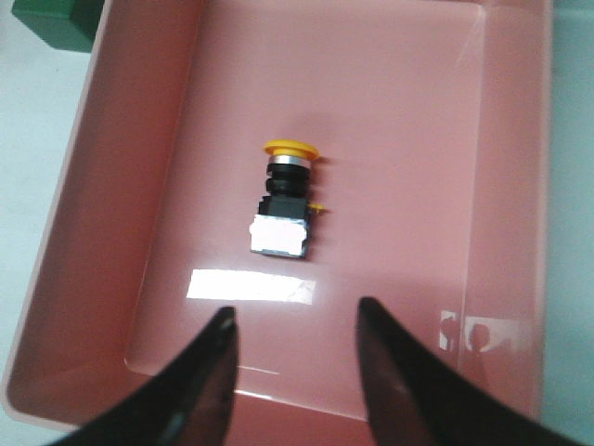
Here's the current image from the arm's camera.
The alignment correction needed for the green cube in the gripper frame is 167 millimetres to the left and 81 millimetres up.
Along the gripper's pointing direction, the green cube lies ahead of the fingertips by 256 millimetres.
